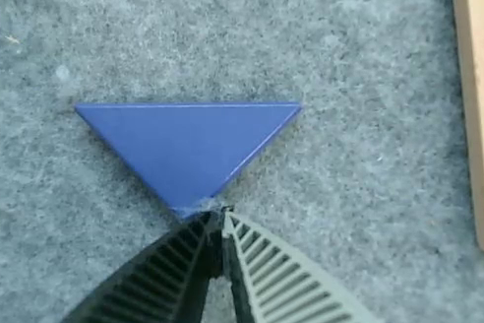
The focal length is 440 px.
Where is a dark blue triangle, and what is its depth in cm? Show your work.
Pixel: (189, 144)
Edges: (188, 103), (189, 215)
Size in the image = √((189 − 188)² + (215 − 103)²) = 112 px
Physical size ≈ 3.1 cm
Distance from the camera = focal length × physical size ÷ size in the image = 440 × 3.1 ÷ 112 = 12.2 cm
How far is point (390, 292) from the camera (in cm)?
12.3
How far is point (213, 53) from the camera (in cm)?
12.8
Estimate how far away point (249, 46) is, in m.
0.128
